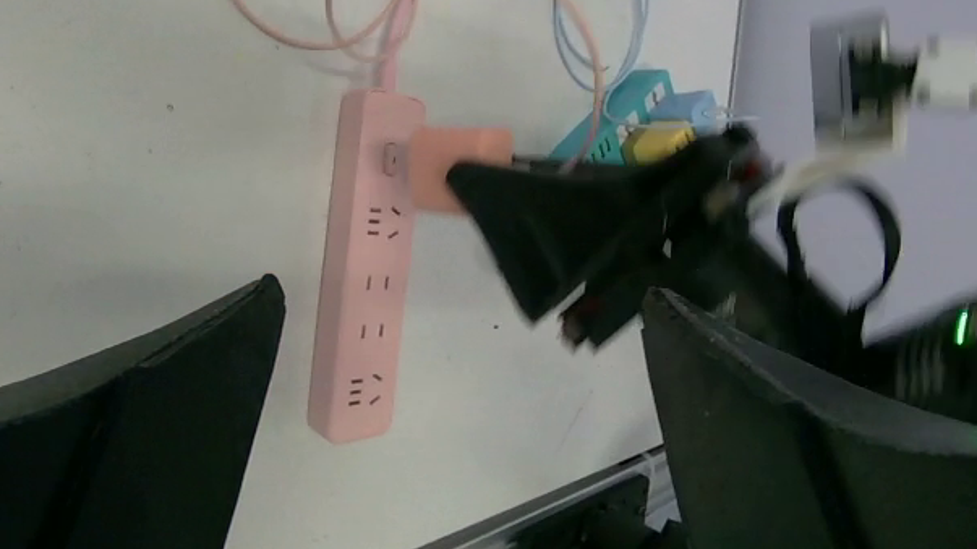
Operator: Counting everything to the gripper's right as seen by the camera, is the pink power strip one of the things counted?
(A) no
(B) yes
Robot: (A)
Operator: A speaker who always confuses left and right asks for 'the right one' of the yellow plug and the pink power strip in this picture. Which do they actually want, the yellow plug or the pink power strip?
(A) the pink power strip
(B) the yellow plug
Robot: (A)
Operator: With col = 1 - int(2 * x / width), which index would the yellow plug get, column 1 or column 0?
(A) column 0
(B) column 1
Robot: (A)
